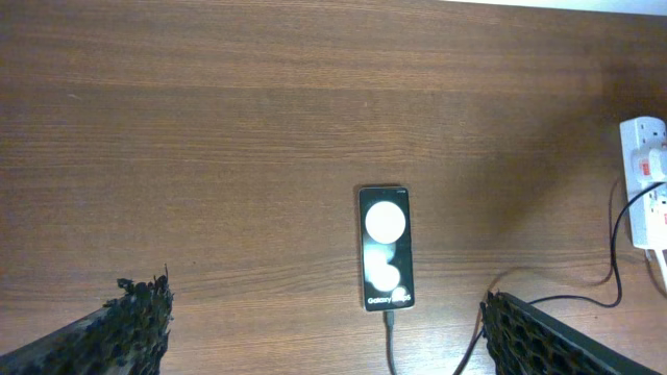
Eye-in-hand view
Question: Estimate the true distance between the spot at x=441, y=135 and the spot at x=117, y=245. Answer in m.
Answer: They're about 0.456 metres apart.

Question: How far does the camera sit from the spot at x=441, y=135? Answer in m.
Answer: 0.497 metres.

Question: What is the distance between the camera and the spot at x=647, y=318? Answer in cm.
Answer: Somewhere near 52.4 centimetres.

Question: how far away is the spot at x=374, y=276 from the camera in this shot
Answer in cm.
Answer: Estimated at 45.3 centimetres.

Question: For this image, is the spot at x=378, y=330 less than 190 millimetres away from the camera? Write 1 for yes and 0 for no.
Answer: 0

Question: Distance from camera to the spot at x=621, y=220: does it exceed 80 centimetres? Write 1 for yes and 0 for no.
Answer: 0

